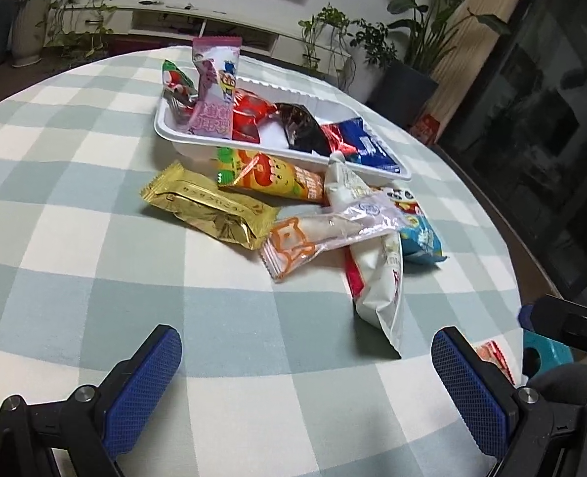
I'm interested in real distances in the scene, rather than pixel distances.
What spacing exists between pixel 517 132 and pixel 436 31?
3.925ft

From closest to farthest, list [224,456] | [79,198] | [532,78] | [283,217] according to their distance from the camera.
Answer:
[224,456], [79,198], [283,217], [532,78]

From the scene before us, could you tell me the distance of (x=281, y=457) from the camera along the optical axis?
0.134 meters

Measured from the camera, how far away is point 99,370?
12.9 cm

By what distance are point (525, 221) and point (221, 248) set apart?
9.263 feet

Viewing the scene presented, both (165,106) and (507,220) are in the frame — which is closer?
(165,106)

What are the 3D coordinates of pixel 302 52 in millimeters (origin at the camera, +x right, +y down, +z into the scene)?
(55, -1398, 1981)

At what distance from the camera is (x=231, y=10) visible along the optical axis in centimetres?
172.6

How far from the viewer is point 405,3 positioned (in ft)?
5.148

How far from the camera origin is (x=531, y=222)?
80.93 inches

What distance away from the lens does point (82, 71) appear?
344 mm

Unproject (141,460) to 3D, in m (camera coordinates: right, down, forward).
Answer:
(-0.076, 0.108, 0.106)

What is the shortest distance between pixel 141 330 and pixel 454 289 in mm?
303

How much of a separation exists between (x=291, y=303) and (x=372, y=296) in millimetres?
57

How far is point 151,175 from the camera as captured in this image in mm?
248

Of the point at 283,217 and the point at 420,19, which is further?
the point at 420,19

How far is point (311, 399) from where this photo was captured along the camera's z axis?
0.544ft

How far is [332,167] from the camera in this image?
293 millimetres

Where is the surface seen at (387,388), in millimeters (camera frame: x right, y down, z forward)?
(65, 105, 188)

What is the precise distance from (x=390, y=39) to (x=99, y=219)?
107.41 inches

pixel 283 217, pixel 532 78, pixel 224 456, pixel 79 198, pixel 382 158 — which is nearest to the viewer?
pixel 224 456

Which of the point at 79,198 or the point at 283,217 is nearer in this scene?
the point at 79,198

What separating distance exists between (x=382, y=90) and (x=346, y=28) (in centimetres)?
61.1
